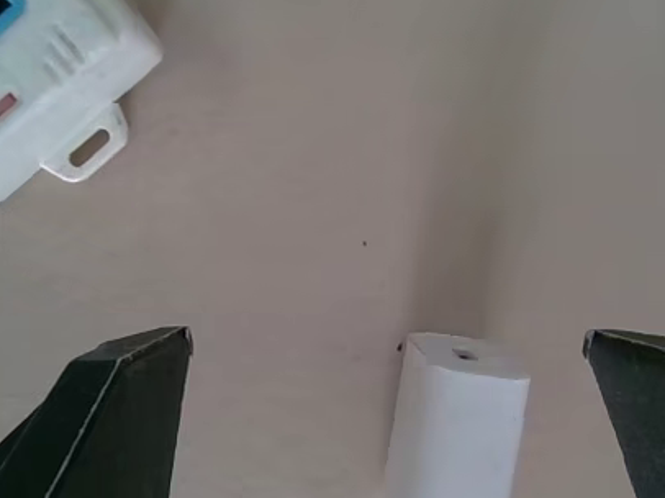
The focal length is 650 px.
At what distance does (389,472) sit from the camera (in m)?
0.180

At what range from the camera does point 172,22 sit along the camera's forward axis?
16.6 centimetres

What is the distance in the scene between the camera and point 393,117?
0.179 metres

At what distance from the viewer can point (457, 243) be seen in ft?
0.606

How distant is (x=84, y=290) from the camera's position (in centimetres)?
17.0

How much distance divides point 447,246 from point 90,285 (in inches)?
3.86

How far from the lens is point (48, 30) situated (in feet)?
0.408

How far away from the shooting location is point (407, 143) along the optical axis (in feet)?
0.591

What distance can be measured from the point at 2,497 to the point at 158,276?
0.378ft

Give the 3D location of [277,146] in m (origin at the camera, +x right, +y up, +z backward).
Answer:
(-0.015, 0.027, -0.175)

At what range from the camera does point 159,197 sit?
171mm

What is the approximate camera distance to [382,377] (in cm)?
18.4

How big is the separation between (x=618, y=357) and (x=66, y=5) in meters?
0.115

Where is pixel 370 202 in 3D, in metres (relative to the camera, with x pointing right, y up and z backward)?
(0.011, 0.013, -0.180)

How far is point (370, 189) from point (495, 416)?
6.9 centimetres

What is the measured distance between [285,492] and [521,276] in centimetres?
9.3

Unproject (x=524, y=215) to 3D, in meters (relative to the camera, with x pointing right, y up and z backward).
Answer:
(0.056, 0.010, -0.187)
